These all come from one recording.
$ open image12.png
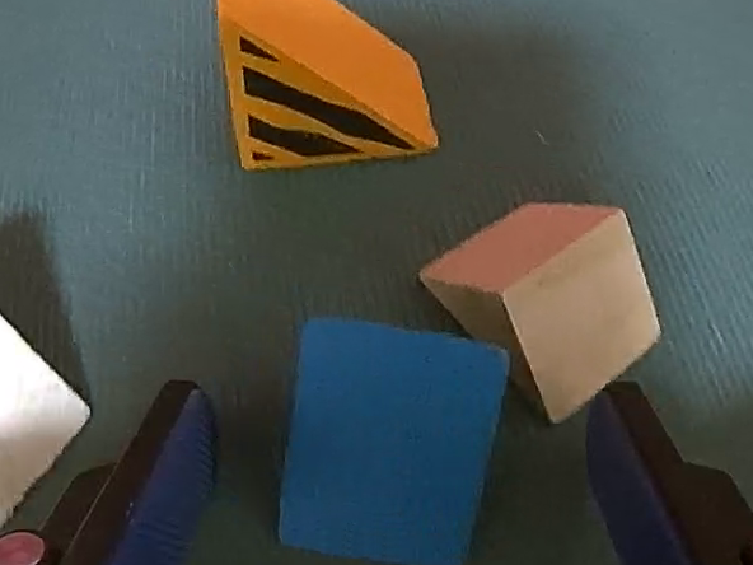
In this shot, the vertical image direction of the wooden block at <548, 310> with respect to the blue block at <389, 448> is up.
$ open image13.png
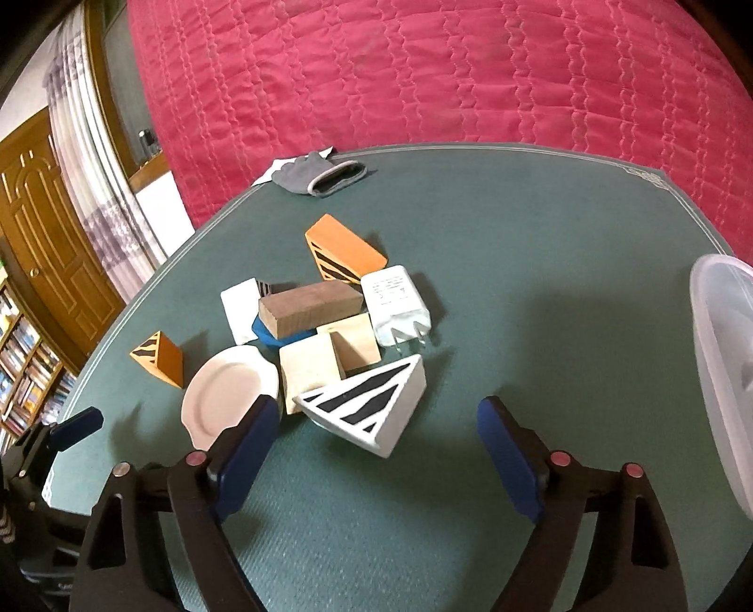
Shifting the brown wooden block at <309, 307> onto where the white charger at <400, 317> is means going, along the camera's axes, 49 mm right, 6 mm down and 9 mm back.
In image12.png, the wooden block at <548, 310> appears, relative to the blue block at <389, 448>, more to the right.
